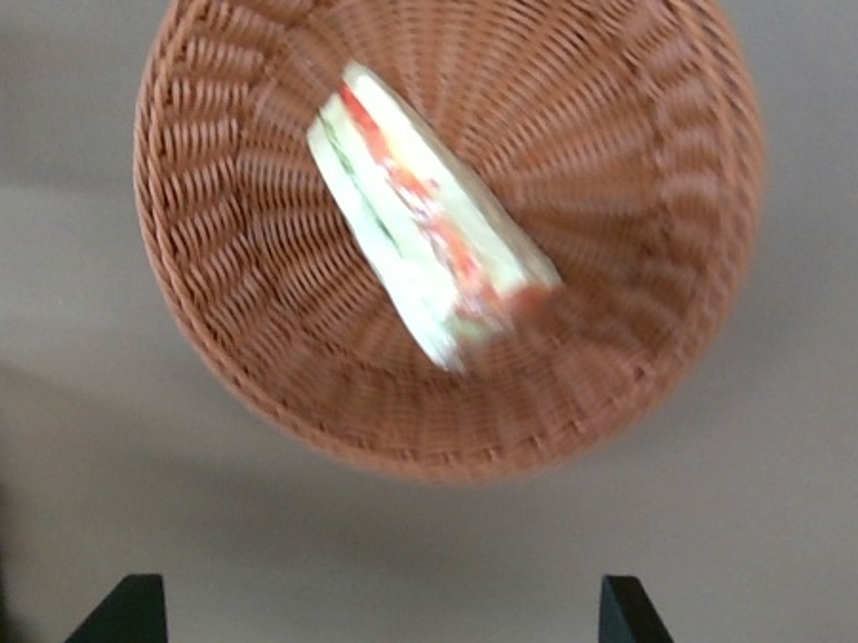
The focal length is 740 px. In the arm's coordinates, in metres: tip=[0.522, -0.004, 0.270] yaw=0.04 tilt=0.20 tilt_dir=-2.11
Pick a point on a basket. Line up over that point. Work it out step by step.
Basket: at (534, 16)
Going straight down, the gripper lands at: (448, 369)
Offset right in the picture ≈ 0.032 m
Offset up in the picture ≈ 0.138 m
Picture right, in the arm's axes = (cos(yaw), sin(yaw)) = (cos(0.04), sin(0.04)) = (0.999, 0.040)
Picture up, in the arm's axes = (-sin(yaw), cos(yaw)) = (-0.040, 0.999)
Move = offset right * picture right + offset up * picture up = 0.032 * (0.999, 0.040) + 0.138 * (-0.040, 0.999) = (0.026, 0.139) m
Goal = tip + move = (0.522, -0.004) + (0.026, 0.139) = (0.548, 0.135) m
Distance to move = sqrt(0.026^2 + 0.139^2) = 0.141 m
Already lined up (within 0.02 m)? 0.141 >= 0.02, so no
